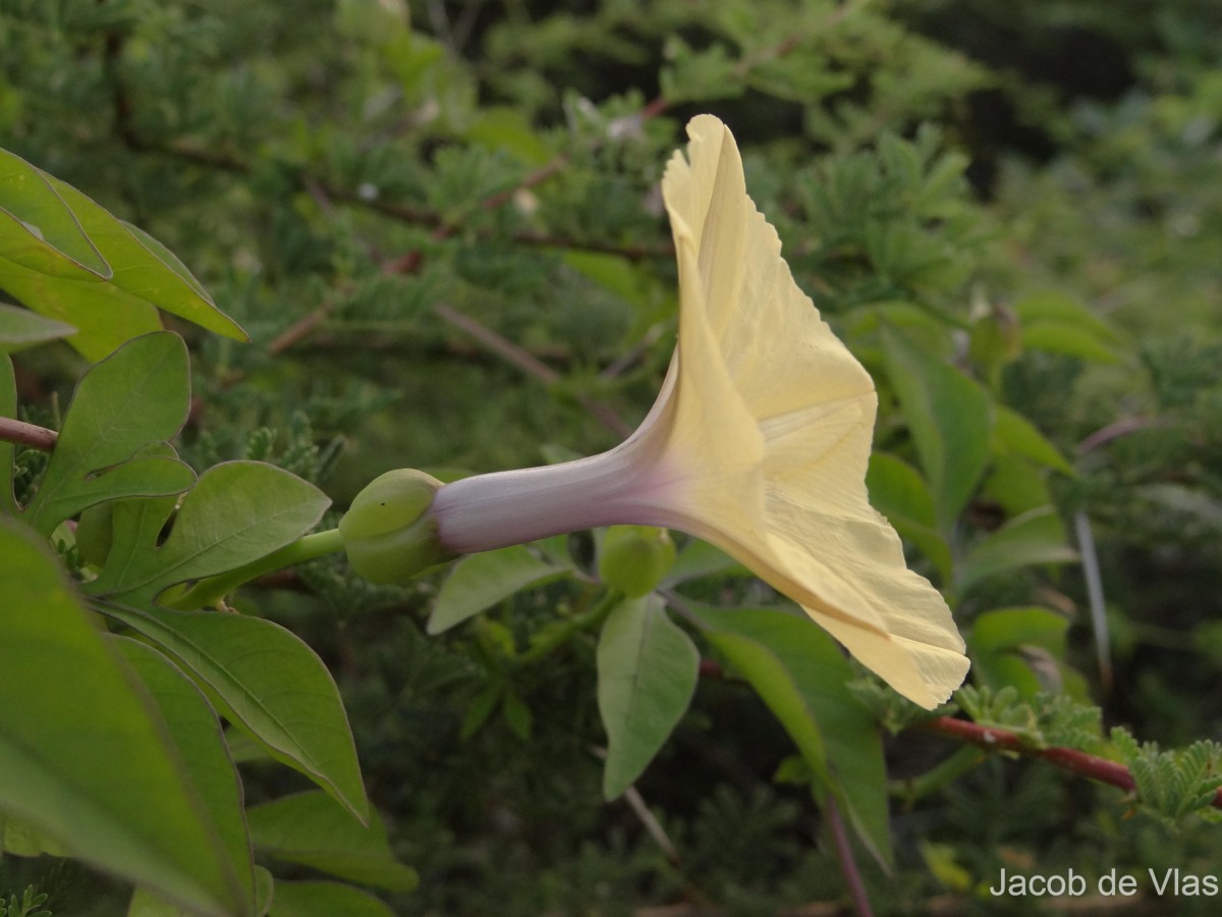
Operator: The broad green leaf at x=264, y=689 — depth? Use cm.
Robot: 13.7
